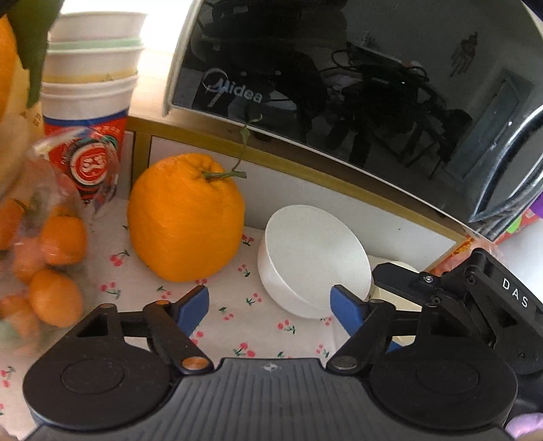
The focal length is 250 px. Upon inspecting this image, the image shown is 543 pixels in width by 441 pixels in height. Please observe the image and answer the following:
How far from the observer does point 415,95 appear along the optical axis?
0.162 meters

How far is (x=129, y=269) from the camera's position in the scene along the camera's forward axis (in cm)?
18.8

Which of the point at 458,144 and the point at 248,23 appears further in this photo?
the point at 458,144

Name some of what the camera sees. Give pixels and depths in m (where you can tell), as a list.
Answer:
- microwave [339, 85]: 0.158 m
- orange [187, 217]: 0.170 m
- matte white round bowl [313, 263]

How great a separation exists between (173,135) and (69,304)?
0.584ft

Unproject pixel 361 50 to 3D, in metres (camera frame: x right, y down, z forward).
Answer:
(0.065, -0.127, 0.137)

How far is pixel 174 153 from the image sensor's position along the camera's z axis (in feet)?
0.768

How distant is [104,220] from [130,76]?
131 mm

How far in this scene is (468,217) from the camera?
0.872ft

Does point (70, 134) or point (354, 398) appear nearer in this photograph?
point (354, 398)

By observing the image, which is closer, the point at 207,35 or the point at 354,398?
the point at 354,398

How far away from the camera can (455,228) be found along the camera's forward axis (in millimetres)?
365

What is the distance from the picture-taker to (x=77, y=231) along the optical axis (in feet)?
0.438

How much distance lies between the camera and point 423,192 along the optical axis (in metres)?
0.238

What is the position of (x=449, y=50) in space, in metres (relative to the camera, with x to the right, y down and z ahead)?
(0.149, -0.148, 0.125)

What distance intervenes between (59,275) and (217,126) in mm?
200

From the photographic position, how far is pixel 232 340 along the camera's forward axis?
19.3cm

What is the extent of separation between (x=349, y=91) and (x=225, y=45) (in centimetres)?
9.5
